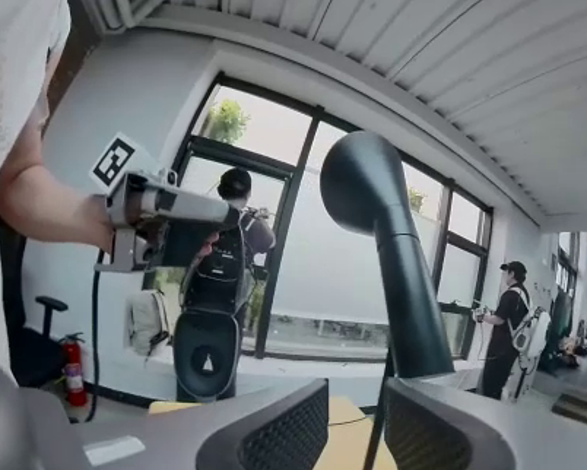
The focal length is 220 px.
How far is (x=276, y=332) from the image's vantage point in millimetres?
1783

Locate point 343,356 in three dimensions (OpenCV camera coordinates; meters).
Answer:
(0.422, 1.118, 1.794)

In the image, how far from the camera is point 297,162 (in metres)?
1.86

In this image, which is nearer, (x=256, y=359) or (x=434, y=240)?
(x=256, y=359)

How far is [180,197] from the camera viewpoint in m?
0.24

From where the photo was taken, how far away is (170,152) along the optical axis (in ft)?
5.14

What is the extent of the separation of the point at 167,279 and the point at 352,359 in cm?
174.9

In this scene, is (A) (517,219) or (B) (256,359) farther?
(A) (517,219)

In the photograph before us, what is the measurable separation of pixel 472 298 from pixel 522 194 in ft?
5.35

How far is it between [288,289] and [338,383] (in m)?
0.86

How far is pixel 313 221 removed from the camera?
1.90m

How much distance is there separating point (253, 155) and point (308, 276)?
1077 millimetres

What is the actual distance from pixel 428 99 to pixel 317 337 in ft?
7.95

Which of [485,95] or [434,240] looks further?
[434,240]

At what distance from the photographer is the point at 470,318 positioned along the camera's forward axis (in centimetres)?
209.8

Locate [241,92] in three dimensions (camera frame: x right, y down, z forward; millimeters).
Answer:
(-506, -1261, 1911)

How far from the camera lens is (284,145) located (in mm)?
1930

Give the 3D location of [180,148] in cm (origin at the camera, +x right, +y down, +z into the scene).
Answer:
(-88.1, -67.0, 169.0)

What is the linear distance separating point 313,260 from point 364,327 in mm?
838

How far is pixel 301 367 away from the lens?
1611 millimetres

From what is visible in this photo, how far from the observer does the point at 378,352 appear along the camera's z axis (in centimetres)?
190.2
